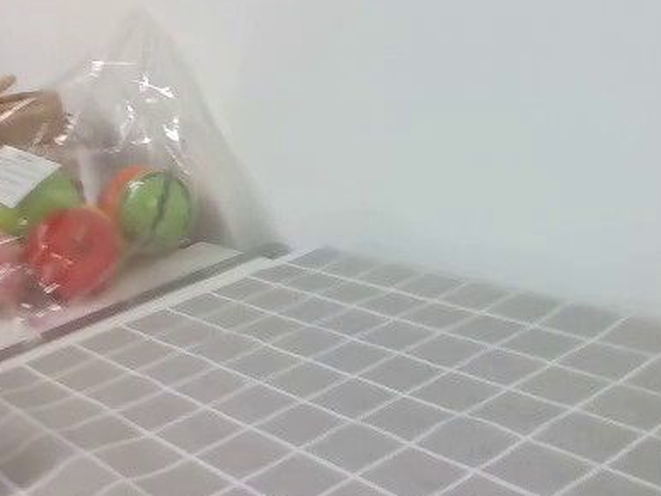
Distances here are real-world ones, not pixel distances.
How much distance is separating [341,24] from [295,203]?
17.5 centimetres

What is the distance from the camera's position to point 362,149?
30.95 inches

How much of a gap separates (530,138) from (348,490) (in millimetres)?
270

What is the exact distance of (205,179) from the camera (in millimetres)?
920

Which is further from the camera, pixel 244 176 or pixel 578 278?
pixel 244 176

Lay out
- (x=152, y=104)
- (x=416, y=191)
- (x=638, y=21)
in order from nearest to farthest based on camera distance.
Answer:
(x=638, y=21), (x=416, y=191), (x=152, y=104)

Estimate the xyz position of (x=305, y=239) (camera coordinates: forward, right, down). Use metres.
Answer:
(0.876, -0.021, -0.007)

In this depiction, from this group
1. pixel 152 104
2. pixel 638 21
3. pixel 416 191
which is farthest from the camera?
pixel 152 104

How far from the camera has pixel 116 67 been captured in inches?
38.41

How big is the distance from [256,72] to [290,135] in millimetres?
59

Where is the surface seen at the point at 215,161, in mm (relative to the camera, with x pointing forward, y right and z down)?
(917, -101, -77)

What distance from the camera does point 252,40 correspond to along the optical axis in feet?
2.74

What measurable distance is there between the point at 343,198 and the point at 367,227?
3.1 centimetres

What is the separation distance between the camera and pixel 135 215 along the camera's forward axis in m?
0.89

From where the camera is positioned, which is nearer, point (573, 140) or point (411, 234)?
point (573, 140)

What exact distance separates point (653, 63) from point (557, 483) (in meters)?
0.25

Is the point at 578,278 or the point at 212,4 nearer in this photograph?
the point at 578,278

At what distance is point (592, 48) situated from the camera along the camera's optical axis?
605 mm

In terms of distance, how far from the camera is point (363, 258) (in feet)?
2.74

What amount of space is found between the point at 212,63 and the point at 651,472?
54.3cm

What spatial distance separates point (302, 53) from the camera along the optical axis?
2.613ft

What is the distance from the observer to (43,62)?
3.597 feet

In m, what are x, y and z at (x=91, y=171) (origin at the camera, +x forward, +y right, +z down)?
(0.942, -0.214, -0.069)
